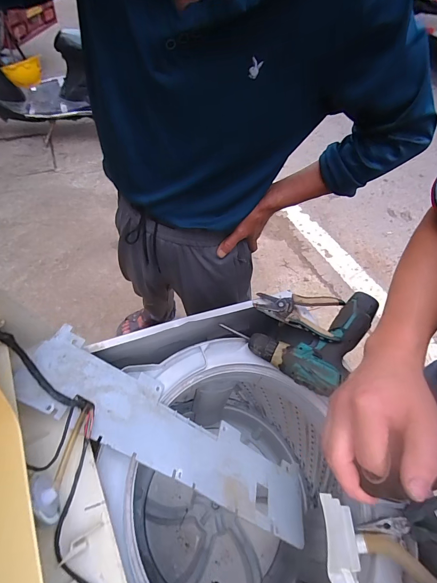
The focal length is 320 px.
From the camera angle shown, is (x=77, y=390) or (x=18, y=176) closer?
(x=77, y=390)

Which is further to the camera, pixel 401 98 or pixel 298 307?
pixel 298 307

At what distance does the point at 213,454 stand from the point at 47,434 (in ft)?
0.79

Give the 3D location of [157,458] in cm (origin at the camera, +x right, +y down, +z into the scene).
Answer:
(-8.4, 23.0, 46.3)

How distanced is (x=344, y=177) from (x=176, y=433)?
1.557ft

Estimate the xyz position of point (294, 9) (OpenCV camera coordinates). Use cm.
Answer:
(7.8, -28.8, 29.5)

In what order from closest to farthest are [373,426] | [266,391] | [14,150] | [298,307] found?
[373,426] → [298,307] → [266,391] → [14,150]

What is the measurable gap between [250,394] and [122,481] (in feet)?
1.60

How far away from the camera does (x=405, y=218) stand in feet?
6.60

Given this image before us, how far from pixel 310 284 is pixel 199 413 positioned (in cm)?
107.2

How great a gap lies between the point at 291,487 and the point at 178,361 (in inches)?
11.35

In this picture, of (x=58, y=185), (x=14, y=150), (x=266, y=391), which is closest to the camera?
(x=266, y=391)

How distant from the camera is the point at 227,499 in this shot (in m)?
0.49

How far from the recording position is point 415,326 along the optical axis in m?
0.33

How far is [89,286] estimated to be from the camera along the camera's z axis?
1574 mm

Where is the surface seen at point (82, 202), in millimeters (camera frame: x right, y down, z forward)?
(-864, -572, 1981)

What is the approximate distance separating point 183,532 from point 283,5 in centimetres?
97.1

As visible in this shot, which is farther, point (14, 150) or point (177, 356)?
point (14, 150)

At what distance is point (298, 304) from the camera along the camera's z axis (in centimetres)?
60.2

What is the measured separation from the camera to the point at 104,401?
0.47m

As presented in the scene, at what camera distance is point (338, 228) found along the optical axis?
1962 millimetres

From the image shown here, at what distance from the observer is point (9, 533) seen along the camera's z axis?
31.0cm

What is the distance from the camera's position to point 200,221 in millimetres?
529
